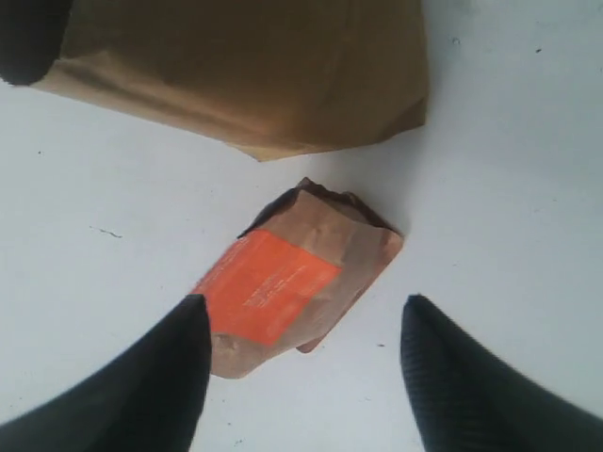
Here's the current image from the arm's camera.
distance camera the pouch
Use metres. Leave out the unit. 0.263
